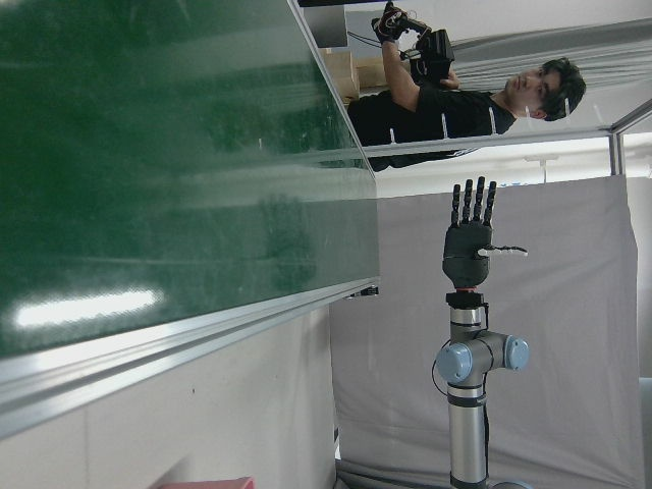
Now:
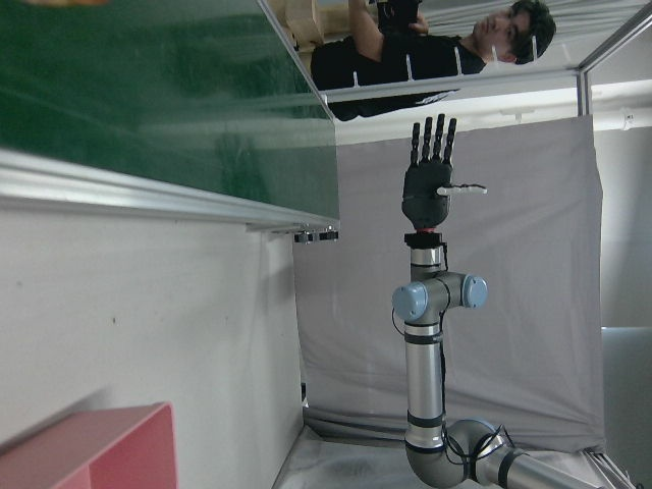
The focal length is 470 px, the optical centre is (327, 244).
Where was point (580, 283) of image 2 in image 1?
[616, 341]
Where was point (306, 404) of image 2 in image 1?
[338, 456]
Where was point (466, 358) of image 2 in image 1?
[501, 413]
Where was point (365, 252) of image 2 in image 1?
[400, 304]
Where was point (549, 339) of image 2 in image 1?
[586, 397]
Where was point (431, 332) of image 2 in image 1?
[475, 394]
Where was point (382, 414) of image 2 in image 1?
[417, 467]
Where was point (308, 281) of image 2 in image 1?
[344, 332]
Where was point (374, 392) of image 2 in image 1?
[408, 445]
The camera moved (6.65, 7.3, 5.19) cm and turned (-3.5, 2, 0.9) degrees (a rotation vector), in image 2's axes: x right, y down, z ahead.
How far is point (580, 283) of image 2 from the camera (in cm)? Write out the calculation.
In image 1: (616, 341)
Lens distortion: small
Without the rotation = (616, 341) rotated by (3.5, -2, -0.9) degrees = (592, 305)
Disparity in y = 305 - 283 = 22 px
Pixels from centre = 305 - 244 = 61 px
Depth = (focal length * move down - pixels from centre * move ahead) / disparity = (470 * 7.3 - 61 * 5.19) / 22 = (3431 - 316.59) / 22 = 3114.41 / 22 = 141.6 cm
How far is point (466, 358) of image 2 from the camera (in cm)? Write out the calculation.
In image 1: (501, 413)
Lens distortion: small
Without the rotation = (501, 413) rotated by (3.5, -2, -0.9) degrees = (482, 377)
Disparity in y = 377 - 358 = 19 px
Pixels from centre = 377 - 244 = 133 px
Depth = (focal length * move down - pixels from centre * move ahead) / disparity = (470 * 7.3 - 133 * 5.19) / 19 = (3431 - 690.27) / 19 = 2740.73 / 19 = 144.2 cm
